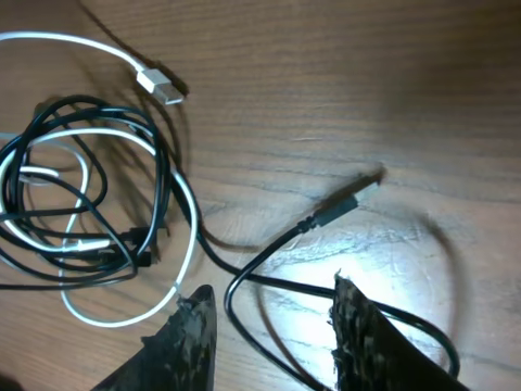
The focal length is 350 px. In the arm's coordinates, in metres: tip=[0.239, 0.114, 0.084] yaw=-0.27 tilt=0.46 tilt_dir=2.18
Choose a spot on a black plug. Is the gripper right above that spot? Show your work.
Black plug: pixel (340, 209)
Spot straight below the gripper: (333, 237)
Gap right in the image ≈ 0.004 m
Gap up in the image ≈ 0.016 m
Image right, in the arm's axes = (cos(yaw), sin(yaw)) = (cos(-0.27), sin(-0.27)) = (0.964, -0.267)
Image up, in the arm's axes = (-sin(yaw), cos(yaw)) = (0.267, 0.964)
Move = gap right × image right + gap up × image up = 0.004 × (0.964, -0.267) + 0.016 × (0.267, 0.964) = (0.008, 0.014) m
Goal = tip + move = (0.239, 0.114) + (0.008, 0.014) = (0.247, 0.128) m
Distance to move = √(0.008² + 0.014²) = 0.016 m
Lined up (within 0.02 m)? 0.016 < 0.02, so yes
